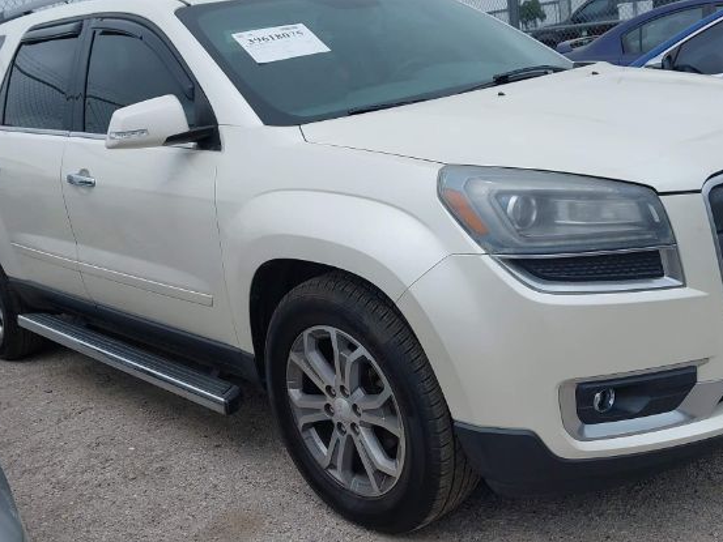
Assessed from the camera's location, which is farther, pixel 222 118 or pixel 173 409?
pixel 173 409

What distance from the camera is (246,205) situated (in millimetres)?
2973

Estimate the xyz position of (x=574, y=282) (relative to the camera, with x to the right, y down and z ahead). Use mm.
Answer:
(544, 30, 2339)

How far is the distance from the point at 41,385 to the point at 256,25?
2.44 meters

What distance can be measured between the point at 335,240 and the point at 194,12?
136 centimetres

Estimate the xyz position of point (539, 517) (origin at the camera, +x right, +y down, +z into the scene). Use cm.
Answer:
(57, 79, 293)

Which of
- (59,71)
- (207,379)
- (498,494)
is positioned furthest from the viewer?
(59,71)

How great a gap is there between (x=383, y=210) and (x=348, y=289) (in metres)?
0.28

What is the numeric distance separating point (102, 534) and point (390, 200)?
5.40 feet

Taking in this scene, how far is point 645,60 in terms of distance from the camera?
5.62 meters

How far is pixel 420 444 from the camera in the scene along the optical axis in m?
2.59

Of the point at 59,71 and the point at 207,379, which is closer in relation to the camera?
the point at 207,379

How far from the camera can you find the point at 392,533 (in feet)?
9.45

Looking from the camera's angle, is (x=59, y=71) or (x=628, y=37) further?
(x=628, y=37)

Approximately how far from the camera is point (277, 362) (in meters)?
3.03

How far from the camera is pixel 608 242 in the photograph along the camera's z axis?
233 centimetres

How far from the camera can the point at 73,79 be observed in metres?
4.01

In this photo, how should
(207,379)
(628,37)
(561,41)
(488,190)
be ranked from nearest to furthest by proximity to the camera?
1. (488,190)
2. (207,379)
3. (628,37)
4. (561,41)

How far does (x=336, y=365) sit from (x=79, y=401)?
2195mm

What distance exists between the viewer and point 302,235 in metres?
2.75

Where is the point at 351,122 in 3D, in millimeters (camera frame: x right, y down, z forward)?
(-33, -477, 2931)

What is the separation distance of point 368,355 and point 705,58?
11.8 feet

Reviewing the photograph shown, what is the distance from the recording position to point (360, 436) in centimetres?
284
